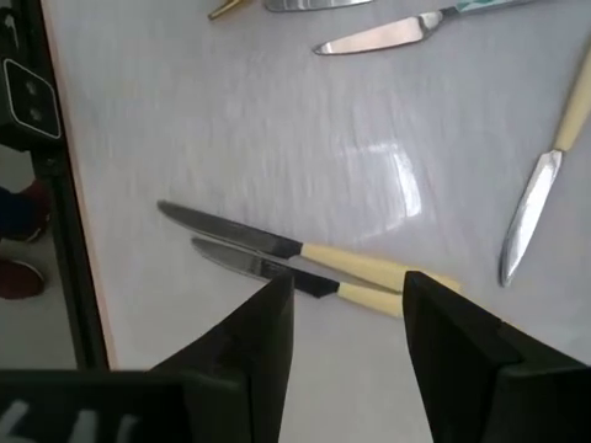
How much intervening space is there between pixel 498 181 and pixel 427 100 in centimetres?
8.0

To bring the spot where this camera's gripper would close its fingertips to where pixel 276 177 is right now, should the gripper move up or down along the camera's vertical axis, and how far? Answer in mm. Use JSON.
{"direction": "up", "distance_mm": 52}

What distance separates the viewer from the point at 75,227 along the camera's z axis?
29.6cm

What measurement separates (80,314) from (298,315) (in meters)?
0.16

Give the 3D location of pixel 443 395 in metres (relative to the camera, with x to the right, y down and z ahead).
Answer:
(0.029, 0.034, 0.077)

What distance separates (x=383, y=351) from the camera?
285 millimetres

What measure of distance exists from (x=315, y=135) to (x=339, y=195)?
48 mm

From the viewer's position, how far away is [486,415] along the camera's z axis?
2.45 inches

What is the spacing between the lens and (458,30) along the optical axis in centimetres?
30.3

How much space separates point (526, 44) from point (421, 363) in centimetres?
30.9

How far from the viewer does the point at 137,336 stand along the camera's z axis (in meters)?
0.29

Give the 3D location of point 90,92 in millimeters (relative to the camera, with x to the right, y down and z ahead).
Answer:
(-156, -98, 307)

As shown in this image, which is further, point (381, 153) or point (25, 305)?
point (25, 305)

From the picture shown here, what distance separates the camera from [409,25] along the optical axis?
303 millimetres

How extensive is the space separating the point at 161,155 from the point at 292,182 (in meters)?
0.10

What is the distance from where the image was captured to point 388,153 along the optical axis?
0.978ft

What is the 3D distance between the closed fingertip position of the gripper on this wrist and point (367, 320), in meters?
0.19

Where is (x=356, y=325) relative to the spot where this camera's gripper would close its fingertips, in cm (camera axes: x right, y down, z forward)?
(3.1, 5.6, 17.8)

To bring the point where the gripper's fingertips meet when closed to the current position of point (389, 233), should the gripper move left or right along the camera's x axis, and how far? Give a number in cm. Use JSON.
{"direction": "right", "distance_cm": 5.6}

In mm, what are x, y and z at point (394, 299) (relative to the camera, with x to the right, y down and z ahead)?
(71, 56, 283)

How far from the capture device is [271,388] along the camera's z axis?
75 mm

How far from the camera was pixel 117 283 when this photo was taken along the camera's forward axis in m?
0.29

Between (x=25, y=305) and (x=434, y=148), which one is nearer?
(x=434, y=148)

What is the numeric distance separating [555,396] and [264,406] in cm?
4.4
